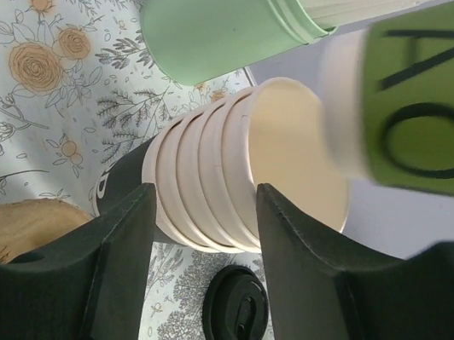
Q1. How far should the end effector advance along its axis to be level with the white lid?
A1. Roughly 2.2 cm.

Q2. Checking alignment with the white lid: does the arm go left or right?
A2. Easy: right.

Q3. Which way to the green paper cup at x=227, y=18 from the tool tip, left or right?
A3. Easy: right.

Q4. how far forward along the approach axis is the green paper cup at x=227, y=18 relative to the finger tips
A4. Something like 18.7 cm.

